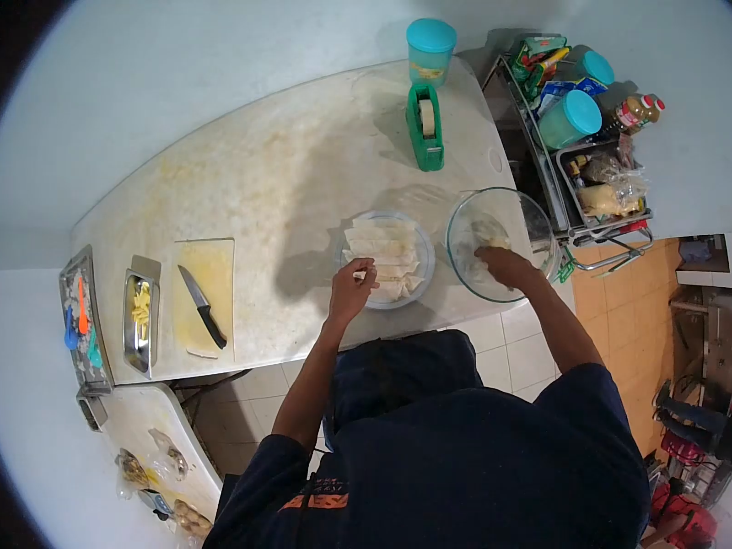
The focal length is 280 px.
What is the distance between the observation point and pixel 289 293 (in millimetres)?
699

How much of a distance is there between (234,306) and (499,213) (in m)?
0.732

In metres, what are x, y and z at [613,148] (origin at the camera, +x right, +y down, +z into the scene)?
(0.729, -0.403, 0.537)

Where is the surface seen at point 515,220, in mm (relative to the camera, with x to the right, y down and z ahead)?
(364, -139, 618)

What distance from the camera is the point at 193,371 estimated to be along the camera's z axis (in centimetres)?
72.0

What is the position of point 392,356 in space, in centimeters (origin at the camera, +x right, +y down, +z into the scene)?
(4.9, 15.6, 51.8)

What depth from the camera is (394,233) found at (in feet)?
2.039

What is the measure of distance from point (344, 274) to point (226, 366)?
480mm

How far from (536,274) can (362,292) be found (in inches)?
13.08

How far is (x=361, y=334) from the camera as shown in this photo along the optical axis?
65.4 centimetres

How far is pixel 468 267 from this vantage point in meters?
0.633

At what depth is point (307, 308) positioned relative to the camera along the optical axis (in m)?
0.692

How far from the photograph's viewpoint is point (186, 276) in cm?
72.1

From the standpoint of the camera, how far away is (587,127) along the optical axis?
0.421m

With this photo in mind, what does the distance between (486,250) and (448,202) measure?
0.157 metres

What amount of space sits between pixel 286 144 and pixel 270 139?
0.058m

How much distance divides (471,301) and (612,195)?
53.1 centimetres

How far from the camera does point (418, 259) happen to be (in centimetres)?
64.1
